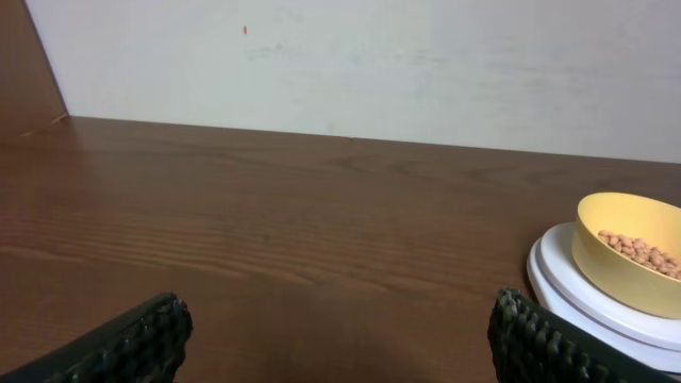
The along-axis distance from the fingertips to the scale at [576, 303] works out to 14.4 cm.
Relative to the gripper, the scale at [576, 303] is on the right.
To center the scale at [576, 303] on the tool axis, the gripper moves 19.3 cm to the right and 13.5 cm down.
